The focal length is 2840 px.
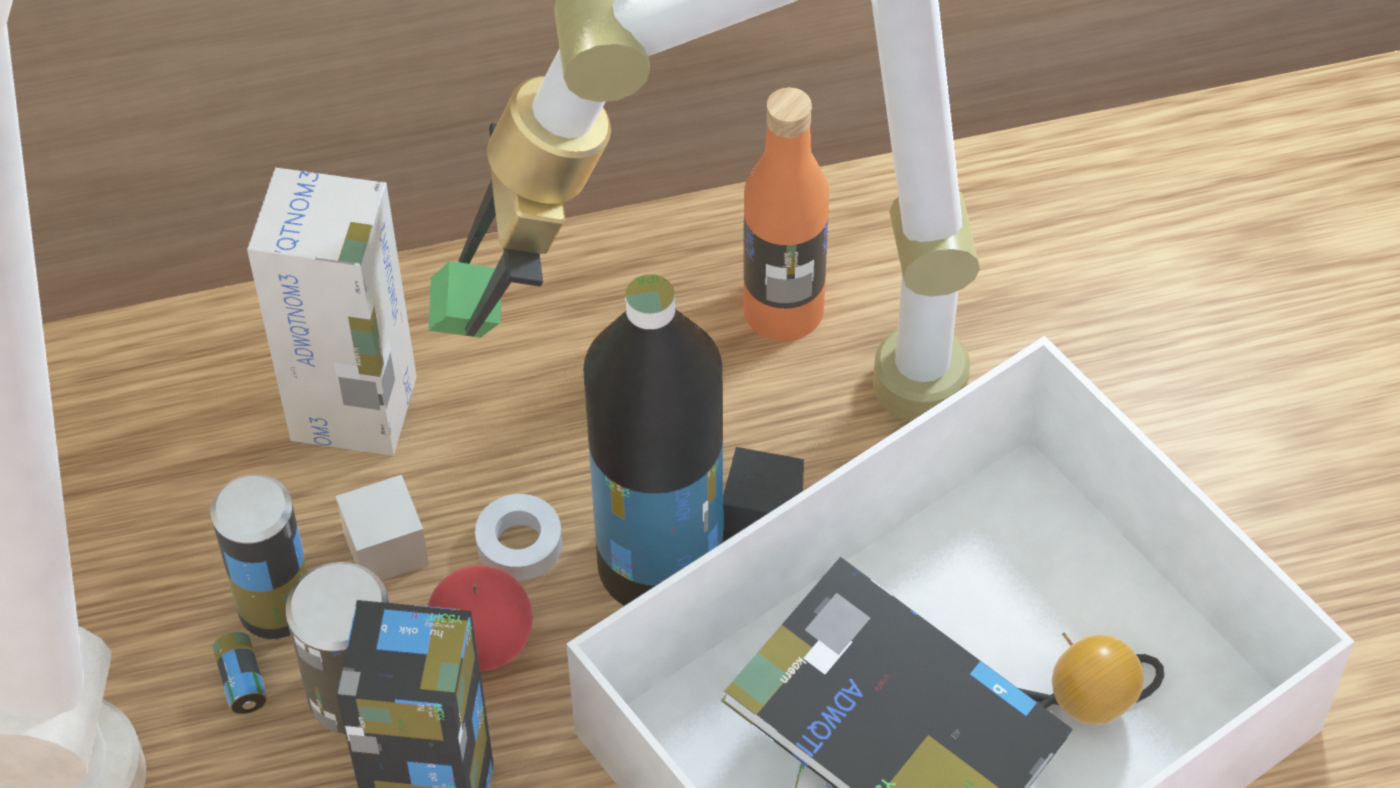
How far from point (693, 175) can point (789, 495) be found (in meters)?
0.412

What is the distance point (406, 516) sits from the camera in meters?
1.949

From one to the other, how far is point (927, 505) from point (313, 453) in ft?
1.443

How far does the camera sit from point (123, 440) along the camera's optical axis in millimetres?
2044

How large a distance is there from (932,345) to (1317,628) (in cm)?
34.0

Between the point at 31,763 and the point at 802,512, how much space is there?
520 millimetres

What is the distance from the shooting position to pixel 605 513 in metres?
1.879

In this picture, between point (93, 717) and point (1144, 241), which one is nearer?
point (93, 717)

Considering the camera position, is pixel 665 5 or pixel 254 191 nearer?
pixel 665 5

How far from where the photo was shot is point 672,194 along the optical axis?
229.3 centimetres

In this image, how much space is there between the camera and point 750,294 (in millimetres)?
2065

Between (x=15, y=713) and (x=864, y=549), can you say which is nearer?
(x=15, y=713)

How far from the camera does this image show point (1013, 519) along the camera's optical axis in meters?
1.996

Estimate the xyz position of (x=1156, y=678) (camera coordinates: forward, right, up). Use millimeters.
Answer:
(1917, 308, -192)

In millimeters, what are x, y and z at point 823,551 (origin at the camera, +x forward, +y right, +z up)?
(1945, 84, -108)

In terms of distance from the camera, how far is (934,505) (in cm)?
200.3

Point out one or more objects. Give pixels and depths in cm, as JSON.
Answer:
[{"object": "book", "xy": [889, 697], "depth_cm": 182.5}, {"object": "bottle", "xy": [653, 441], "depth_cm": 178.0}]

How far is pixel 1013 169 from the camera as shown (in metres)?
2.180
